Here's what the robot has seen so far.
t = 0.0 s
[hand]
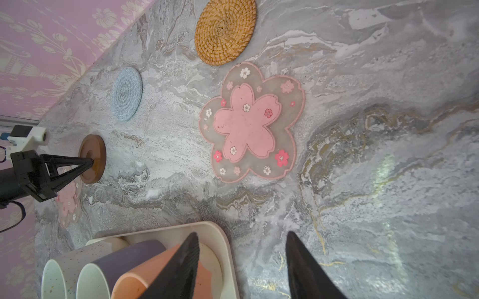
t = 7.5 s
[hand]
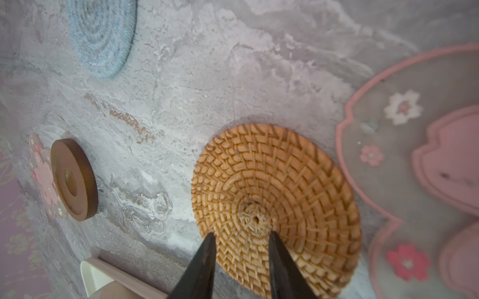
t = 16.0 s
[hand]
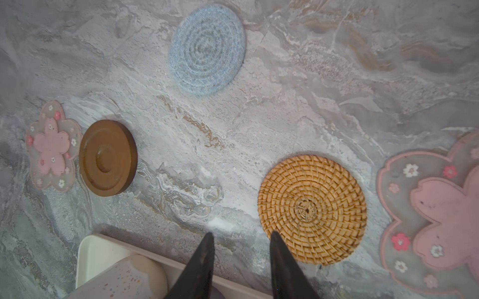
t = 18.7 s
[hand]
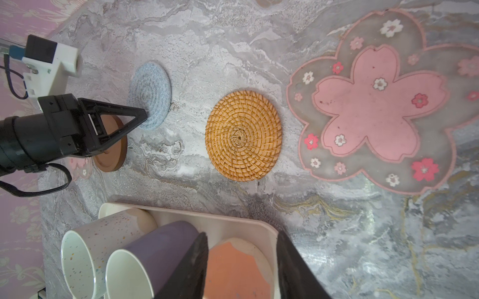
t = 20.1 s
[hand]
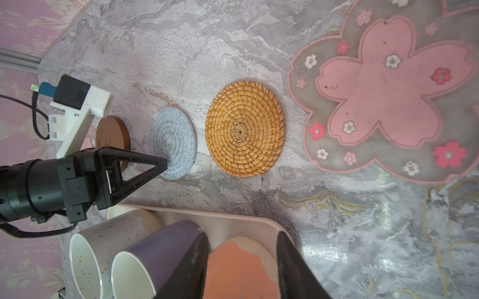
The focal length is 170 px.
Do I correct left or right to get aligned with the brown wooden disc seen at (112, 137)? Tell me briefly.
Hmm, left.
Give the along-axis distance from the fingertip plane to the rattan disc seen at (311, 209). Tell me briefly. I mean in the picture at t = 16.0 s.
About 6.8 cm along the axis.
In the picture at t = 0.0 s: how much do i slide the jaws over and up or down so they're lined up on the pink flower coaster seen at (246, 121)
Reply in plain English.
1.0 cm to the right and 1.4 cm up, then it's aligned.
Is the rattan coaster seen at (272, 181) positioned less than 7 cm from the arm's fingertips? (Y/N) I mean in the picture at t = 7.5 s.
Y
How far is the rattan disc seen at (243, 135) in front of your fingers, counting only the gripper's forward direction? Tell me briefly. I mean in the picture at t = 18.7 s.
13.2 cm or so.
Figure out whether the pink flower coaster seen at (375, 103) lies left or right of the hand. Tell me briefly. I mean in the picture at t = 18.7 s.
Right, judging by the image.
